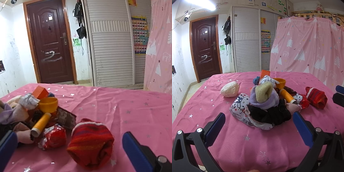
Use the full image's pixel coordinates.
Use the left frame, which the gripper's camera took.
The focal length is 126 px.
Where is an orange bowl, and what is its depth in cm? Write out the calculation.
Location: (49, 104)
Edge pixels: (38, 105), (58, 105)
Span in pixels = 58 - 38 = 20 px
Physical span ~ 3.9 cm
Distance = focal length * physical span / span in pixels = 126 * 3.9 / 20 = 24.6 cm
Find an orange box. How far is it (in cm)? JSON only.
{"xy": [42, 92], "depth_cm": 26.9}
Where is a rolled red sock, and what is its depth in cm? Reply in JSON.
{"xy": [91, 146], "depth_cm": 14.7}
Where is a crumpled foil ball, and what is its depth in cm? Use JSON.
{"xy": [30, 100], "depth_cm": 23.7}
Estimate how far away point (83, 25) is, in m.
1.781
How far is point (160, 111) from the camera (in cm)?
23.4
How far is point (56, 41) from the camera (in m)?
2.486
